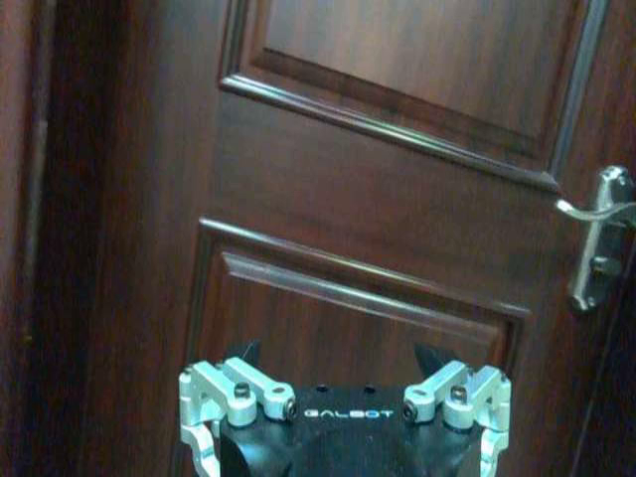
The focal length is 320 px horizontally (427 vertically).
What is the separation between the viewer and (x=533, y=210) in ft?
1.359

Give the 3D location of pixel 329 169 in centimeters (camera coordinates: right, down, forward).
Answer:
(1.0, -6.7, 39.7)

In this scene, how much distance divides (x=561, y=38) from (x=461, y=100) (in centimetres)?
13.4

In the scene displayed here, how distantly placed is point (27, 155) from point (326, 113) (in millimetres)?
289

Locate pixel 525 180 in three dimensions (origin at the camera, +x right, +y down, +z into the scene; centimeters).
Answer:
(25.9, -5.9, 40.9)

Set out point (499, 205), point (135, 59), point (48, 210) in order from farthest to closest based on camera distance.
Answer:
point (499, 205)
point (135, 59)
point (48, 210)

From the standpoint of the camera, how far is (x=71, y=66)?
0.999 ft

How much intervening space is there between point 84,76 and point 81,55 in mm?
14

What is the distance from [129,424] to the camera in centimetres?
42.7

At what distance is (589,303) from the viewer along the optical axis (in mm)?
425

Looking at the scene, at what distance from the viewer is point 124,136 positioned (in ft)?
1.243

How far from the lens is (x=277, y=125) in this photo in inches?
15.29

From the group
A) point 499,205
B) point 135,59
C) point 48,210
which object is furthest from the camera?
point 499,205

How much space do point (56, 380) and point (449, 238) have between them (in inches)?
18.53

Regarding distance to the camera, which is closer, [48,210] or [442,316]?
[48,210]

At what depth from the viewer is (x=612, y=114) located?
405mm

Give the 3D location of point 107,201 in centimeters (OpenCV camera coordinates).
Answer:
(-25.2, -3.6, 38.4)

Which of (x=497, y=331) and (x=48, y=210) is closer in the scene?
(x=48, y=210)

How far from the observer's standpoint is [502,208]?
412mm

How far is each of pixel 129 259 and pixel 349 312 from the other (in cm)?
27.7

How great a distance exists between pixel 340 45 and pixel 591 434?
1.662 feet

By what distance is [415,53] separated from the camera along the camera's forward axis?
388 mm
